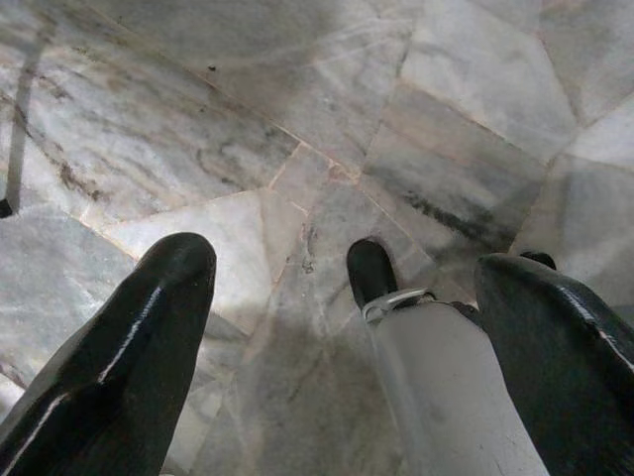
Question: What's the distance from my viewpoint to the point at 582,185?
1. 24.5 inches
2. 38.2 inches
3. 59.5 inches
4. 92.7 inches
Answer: 1.

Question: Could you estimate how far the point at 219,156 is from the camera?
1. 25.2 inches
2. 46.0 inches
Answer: 1.

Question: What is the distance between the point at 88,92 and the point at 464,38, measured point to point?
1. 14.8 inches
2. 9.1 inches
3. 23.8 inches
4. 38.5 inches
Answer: 3.

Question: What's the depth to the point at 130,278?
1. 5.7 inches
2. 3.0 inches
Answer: 2.

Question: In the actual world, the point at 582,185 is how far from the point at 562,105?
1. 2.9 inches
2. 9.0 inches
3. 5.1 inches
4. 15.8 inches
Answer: 3.

